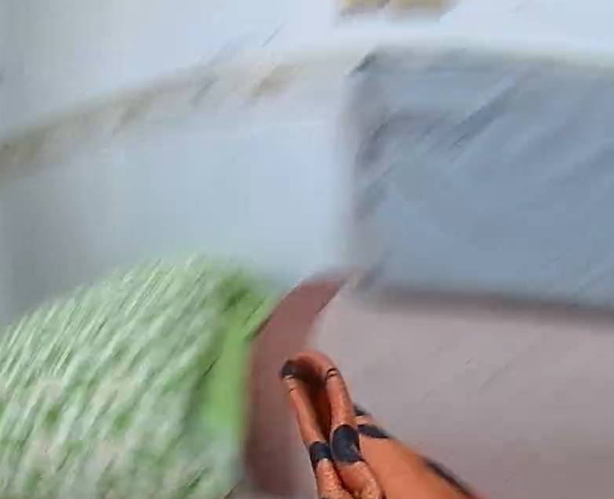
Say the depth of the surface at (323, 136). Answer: 0.803 metres
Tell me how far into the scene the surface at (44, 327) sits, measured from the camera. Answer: 0.552 metres
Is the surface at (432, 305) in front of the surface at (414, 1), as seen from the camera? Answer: yes
